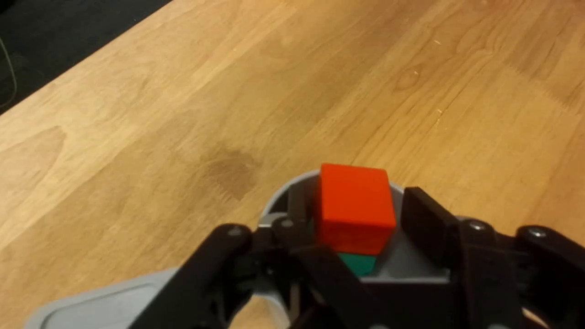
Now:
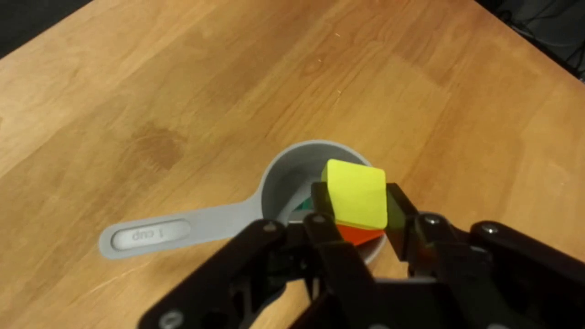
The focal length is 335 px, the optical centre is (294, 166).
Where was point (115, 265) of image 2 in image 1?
hidden
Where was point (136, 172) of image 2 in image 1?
[204, 201]
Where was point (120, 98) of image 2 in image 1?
[190, 114]
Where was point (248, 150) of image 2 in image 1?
hidden
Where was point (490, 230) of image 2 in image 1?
on the gripper
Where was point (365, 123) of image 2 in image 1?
[472, 151]
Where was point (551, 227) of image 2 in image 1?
out of view
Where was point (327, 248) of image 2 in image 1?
on the gripper
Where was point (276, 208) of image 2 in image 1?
hidden
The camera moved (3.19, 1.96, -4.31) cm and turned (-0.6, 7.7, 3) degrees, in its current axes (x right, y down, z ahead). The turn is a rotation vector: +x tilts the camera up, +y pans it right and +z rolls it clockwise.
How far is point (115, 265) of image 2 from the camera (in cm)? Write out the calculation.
In image 1: hidden, so can't triangulate
Estimated depth ≈ 22.2 cm
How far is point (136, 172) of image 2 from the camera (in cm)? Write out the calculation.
In image 1: (204, 201)
Lens distortion: small
With the camera's turn undone = (204, 201) rotated by (0.6, -7.7, -3) degrees = (156, 205)
Disparity in y = 205 - 172 = 33 px
Pixels from centre = 205 - 166 = 39 px
Depth = (focal length · move down - pixels from centre · move ahead) / disparity = (335 · 1.96 - 39 · (-4.31)) / 33 = (656.6 - (-168.09)) / 33 = 824.69 / 33 = 25.0 cm
